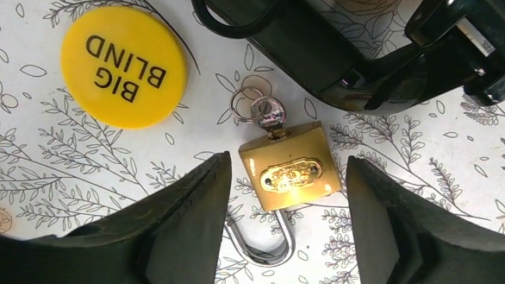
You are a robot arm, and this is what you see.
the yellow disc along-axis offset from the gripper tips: 0.030 m
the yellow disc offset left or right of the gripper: 0.065 m to the left
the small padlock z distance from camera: 0.153 m
